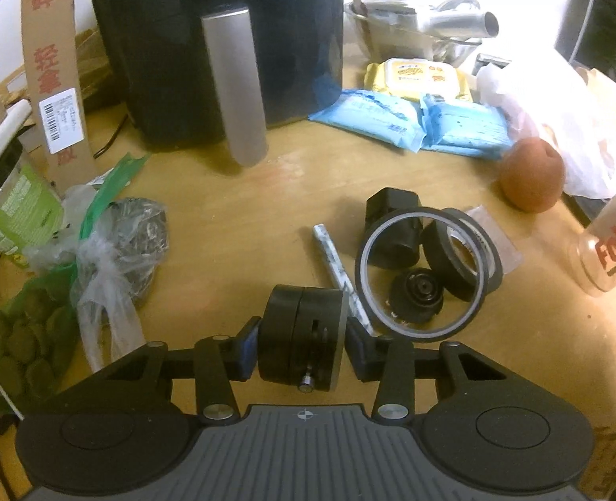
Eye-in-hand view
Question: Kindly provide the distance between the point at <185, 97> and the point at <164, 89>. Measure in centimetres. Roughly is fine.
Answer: The distance is about 2 cm.

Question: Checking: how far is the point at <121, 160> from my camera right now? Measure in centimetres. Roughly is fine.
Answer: Its depth is about 24 cm.

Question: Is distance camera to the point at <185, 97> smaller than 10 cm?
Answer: no

